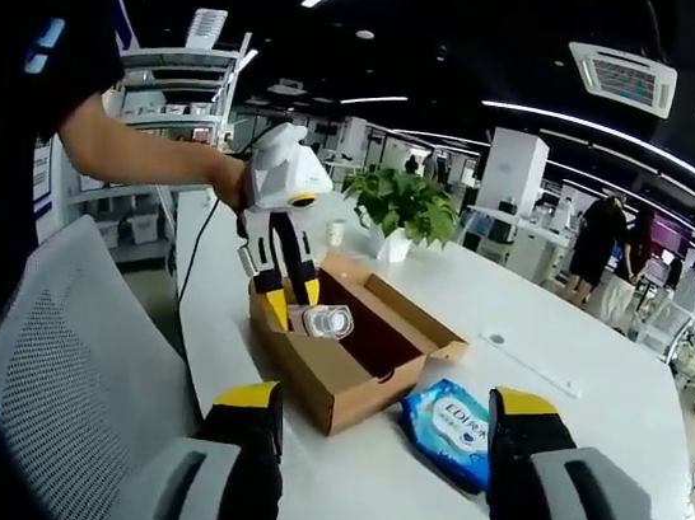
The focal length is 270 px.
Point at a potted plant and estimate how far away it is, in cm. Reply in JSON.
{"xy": [407, 207], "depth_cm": 78.8}
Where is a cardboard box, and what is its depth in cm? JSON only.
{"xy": [348, 379], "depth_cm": 38.9}
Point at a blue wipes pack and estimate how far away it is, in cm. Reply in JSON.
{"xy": [444, 421], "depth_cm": 31.1}
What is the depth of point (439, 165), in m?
5.804
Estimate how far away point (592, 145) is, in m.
3.710
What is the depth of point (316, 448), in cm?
26.8
